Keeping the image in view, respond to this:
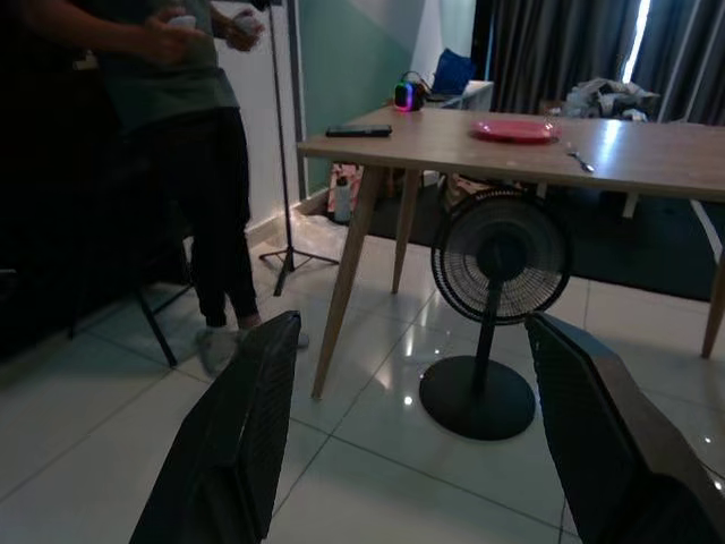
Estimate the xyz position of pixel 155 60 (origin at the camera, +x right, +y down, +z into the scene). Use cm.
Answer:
(-43.7, -43.7, 98.7)

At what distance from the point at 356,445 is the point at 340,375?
0.851 feet

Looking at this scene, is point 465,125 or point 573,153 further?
point 465,125

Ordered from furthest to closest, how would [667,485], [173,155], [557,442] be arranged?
[173,155], [557,442], [667,485]

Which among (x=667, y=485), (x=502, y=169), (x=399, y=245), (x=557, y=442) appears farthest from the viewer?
(x=399, y=245)

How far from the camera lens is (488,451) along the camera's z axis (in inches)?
43.61

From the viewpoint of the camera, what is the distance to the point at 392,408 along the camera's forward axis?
123.3 centimetres

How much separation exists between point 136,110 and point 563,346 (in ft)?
3.80

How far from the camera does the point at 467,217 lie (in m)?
1.06

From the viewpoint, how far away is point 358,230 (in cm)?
105.1

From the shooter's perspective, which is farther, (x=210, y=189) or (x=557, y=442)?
(x=210, y=189)

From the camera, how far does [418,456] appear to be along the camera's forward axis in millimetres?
1092

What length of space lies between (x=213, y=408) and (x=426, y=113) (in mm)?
1332

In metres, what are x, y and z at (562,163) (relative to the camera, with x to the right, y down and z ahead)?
(0.365, -0.185, 0.837)

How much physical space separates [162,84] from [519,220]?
33.67 inches

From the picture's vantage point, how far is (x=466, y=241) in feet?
3.53

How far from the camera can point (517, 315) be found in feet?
3.40

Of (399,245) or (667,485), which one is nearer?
(667,485)

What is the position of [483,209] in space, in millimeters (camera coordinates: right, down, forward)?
(274, -128, 1042)

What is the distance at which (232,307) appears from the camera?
1.39 m

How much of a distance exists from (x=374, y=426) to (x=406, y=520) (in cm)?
26.3

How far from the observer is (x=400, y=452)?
1.10 metres
